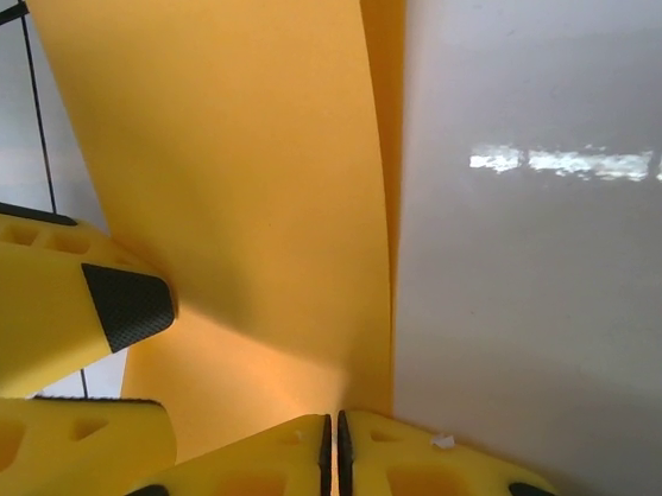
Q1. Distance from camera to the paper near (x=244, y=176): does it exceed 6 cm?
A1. yes

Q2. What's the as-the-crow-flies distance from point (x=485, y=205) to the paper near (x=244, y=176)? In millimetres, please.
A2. From point (x=485, y=205) to the paper near (x=244, y=176) it is 51 mm.

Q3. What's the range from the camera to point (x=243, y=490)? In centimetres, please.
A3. Relative to the camera, point (x=243, y=490) sits at a depth of 6.8 cm.

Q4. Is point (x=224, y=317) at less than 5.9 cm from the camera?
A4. no

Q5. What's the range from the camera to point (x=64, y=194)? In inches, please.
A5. Point (x=64, y=194) appears at a camera distance of 6.5 in.

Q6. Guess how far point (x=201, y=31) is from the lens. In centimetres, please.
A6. Seen from the camera, point (x=201, y=31) lies at a depth of 9.6 cm.

